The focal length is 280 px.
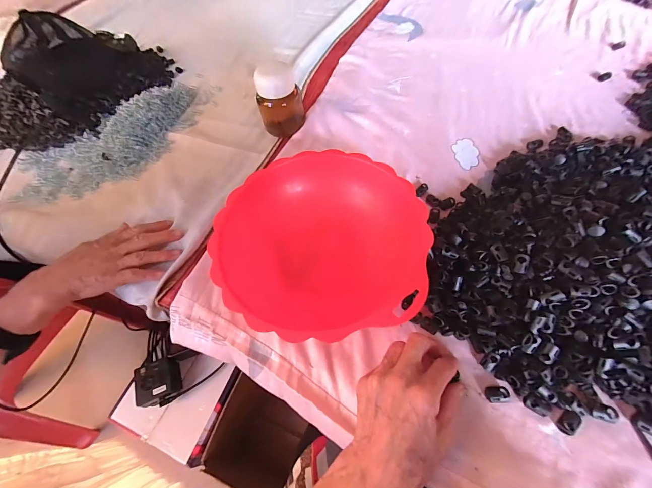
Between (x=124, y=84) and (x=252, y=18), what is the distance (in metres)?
0.42

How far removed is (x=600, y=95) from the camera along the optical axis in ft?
1.63

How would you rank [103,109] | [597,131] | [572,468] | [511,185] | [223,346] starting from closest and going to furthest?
1. [572,468]
2. [223,346]
3. [511,185]
4. [597,131]
5. [103,109]

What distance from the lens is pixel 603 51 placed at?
1.844 ft

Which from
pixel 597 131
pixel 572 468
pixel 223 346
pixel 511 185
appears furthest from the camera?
pixel 597 131

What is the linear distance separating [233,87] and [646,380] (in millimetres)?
764

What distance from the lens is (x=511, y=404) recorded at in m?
0.28

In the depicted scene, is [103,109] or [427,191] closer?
[427,191]

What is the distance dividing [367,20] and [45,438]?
125.7 cm

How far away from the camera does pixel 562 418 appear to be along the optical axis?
261mm

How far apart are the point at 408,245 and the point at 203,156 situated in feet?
1.31

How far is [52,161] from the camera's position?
21.24 inches

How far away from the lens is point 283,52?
2.161 ft

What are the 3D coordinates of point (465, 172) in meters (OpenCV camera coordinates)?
(0.212, -0.109, 0.434)

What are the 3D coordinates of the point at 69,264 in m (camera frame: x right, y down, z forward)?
(-0.329, 0.027, 0.365)

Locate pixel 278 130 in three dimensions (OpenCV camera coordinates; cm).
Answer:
(-8.5, -20.5, 51.4)

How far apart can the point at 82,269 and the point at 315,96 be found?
0.48 m

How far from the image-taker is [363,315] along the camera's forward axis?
282 mm

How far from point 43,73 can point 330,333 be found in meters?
0.71

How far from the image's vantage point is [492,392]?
11.01 inches

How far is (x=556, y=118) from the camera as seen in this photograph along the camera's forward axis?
47.4cm

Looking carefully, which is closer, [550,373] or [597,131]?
[550,373]

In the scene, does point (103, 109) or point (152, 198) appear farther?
point (103, 109)
